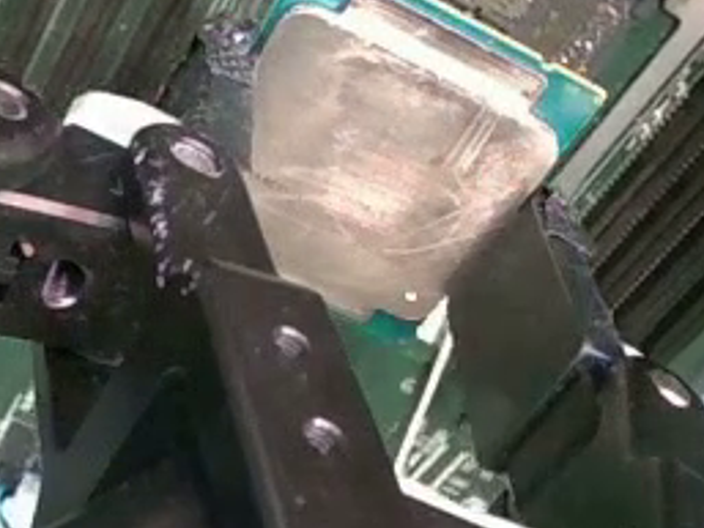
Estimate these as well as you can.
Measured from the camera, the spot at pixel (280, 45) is 0.14 m away.
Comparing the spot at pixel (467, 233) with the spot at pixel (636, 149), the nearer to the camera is the spot at pixel (467, 233).
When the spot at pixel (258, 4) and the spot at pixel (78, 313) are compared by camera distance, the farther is the spot at pixel (258, 4).
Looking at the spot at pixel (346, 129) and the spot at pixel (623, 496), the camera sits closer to the spot at pixel (623, 496).
